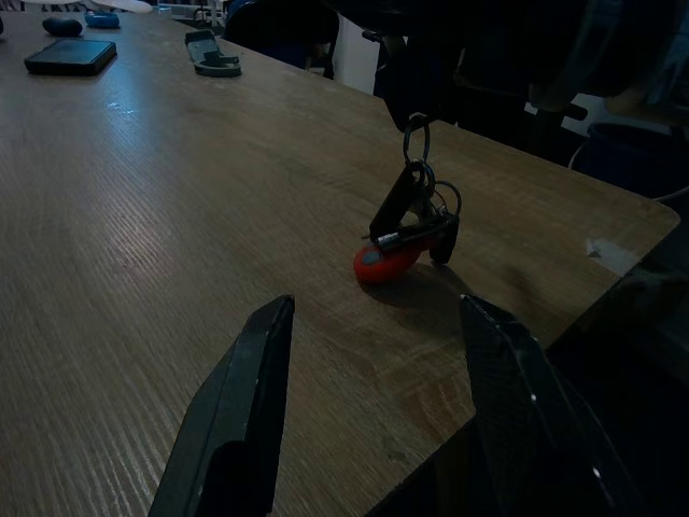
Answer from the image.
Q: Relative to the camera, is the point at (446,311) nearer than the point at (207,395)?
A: No.
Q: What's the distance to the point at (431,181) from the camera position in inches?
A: About 9.3 inches.
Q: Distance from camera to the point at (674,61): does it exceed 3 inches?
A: Yes.
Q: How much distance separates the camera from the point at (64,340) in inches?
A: About 7.6 inches.
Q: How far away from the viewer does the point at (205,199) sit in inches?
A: The camera is 12.3 inches from the point at (205,199).
